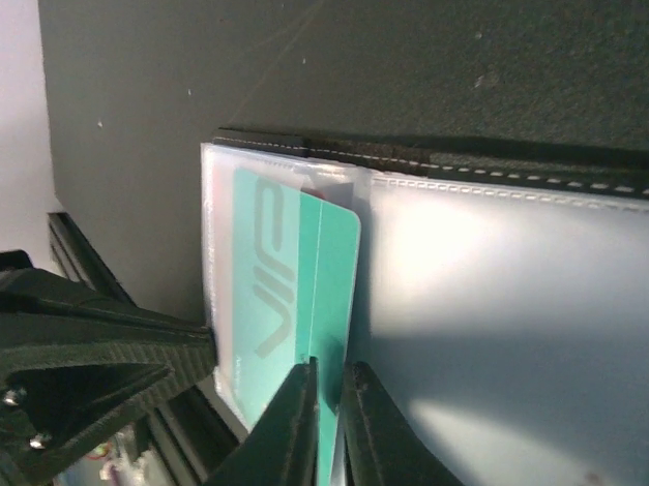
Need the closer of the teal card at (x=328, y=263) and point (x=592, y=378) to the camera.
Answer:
Point (x=592, y=378)
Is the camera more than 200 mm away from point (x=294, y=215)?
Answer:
No
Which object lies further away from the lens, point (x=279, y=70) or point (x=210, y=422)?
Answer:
Point (x=210, y=422)
